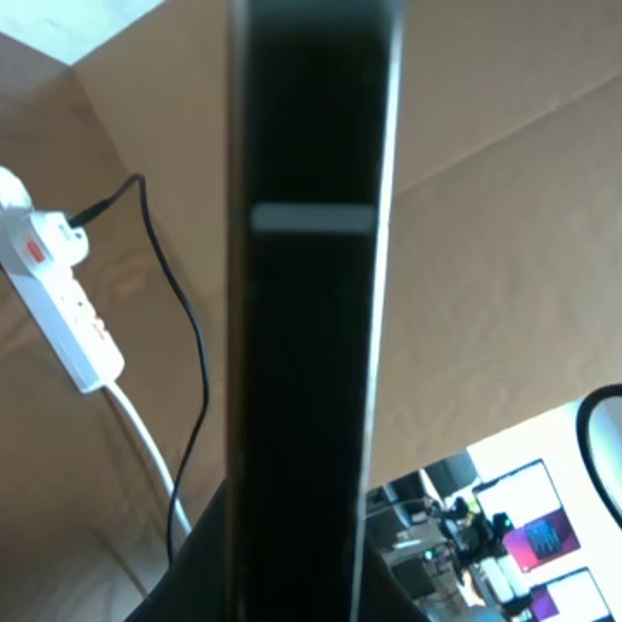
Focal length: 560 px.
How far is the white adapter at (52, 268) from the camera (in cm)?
45.2
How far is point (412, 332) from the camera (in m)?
0.86
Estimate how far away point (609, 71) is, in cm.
74.7
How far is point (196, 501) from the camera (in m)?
0.57
